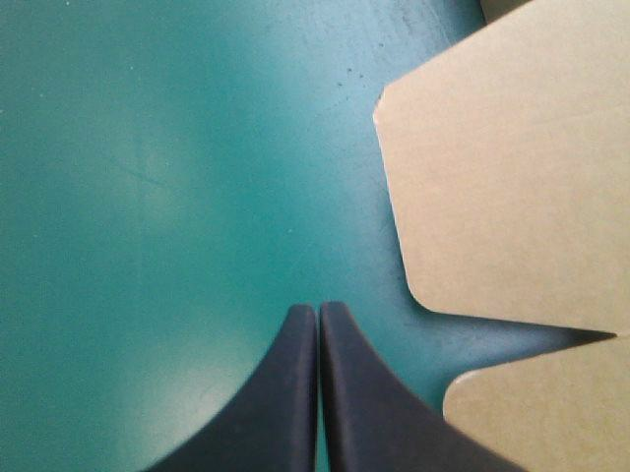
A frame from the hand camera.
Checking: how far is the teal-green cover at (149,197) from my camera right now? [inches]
It's about 13.7in away.
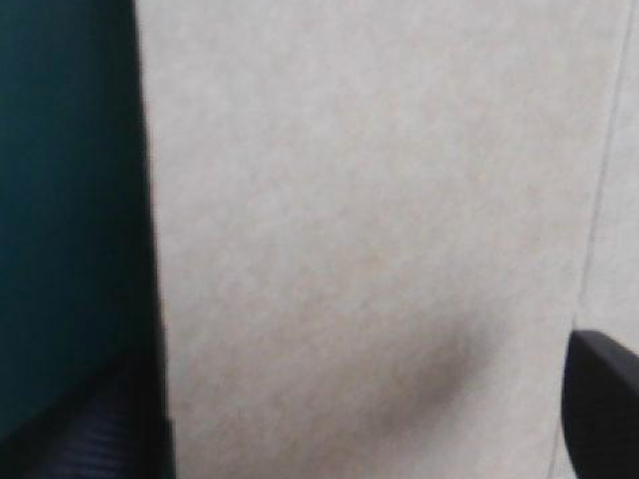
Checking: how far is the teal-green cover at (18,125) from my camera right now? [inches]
It's about 3.9in away.
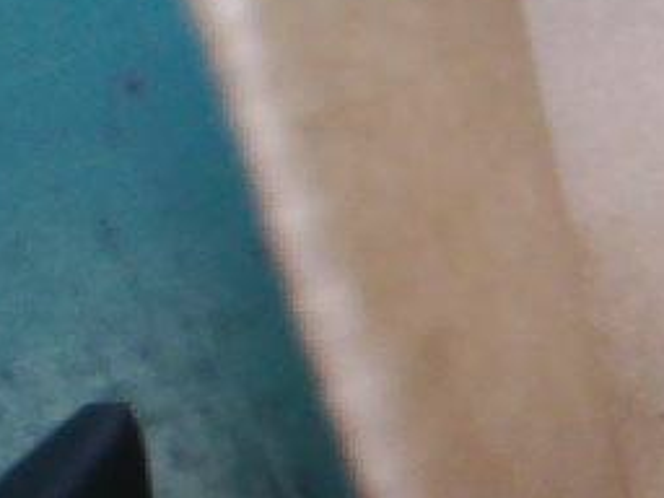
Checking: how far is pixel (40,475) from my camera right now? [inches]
It's about 4.1in away.
